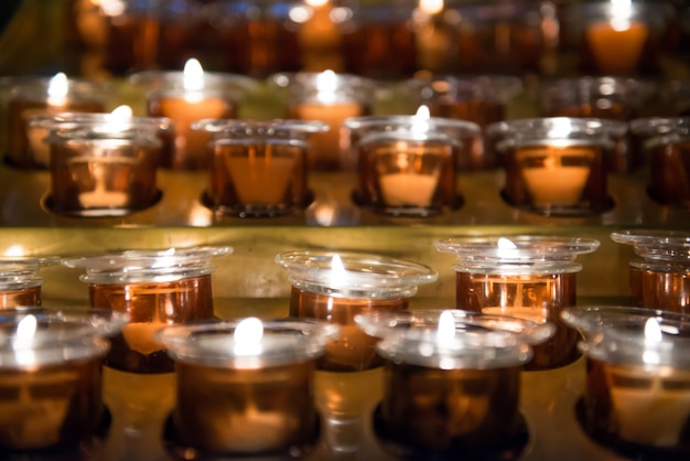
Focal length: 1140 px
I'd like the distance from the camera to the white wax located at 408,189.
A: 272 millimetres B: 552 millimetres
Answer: B
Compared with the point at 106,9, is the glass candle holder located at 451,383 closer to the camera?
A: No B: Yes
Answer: B
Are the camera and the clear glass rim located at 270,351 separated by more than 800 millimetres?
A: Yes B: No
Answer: B
